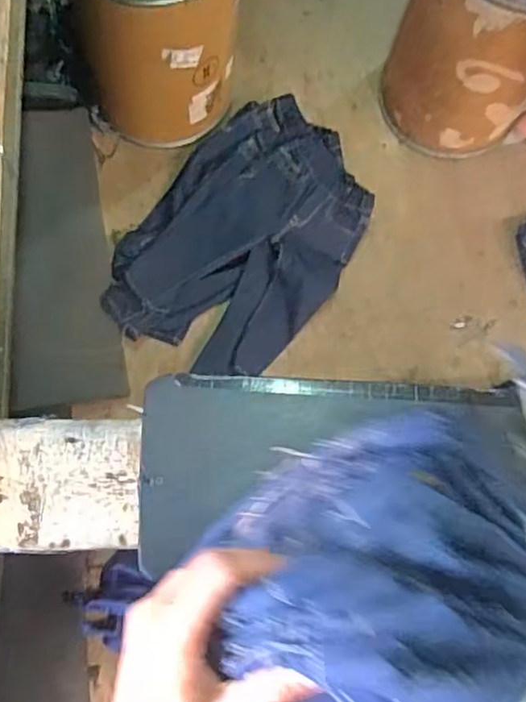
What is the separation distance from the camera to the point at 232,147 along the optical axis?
1594mm

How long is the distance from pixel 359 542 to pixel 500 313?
54.88 inches

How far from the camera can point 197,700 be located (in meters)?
0.304

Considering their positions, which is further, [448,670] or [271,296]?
[271,296]

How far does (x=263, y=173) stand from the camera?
156.1cm

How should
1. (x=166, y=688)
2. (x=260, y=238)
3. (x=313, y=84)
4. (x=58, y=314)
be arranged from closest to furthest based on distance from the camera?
(x=166, y=688)
(x=58, y=314)
(x=260, y=238)
(x=313, y=84)

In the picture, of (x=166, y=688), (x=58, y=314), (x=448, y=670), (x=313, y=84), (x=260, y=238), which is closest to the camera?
(x=448, y=670)

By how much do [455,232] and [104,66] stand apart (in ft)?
3.023

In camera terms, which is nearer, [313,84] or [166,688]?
[166,688]

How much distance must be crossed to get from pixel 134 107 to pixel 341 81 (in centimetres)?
53.6

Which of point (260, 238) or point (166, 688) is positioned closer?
point (166, 688)

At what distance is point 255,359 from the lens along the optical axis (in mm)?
1509

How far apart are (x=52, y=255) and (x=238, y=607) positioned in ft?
3.864

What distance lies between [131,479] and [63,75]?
1.375 metres

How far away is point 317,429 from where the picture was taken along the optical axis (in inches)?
23.45

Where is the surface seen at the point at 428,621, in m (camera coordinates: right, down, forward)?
(0.072, 0.119, 0.275)

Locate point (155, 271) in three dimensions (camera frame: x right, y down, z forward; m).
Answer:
(-0.260, -0.185, 1.496)

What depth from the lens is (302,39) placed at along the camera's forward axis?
174.5 centimetres

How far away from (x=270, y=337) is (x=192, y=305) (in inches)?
7.92

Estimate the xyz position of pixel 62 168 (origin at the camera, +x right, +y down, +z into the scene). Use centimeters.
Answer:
(-42.5, -37.9, 132.5)

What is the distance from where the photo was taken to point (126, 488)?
0.578 m

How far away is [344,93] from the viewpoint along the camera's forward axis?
1705 millimetres

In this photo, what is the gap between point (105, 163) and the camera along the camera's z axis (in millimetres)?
1613
